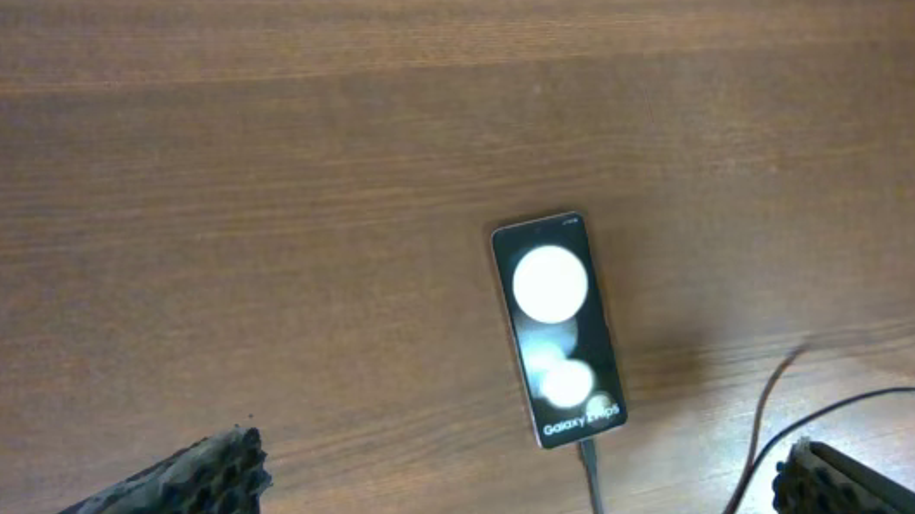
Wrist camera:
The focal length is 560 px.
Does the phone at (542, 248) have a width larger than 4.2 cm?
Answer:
Yes
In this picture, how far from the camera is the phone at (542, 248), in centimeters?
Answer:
About 40.8 cm
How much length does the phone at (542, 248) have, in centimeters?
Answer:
About 16.3 cm
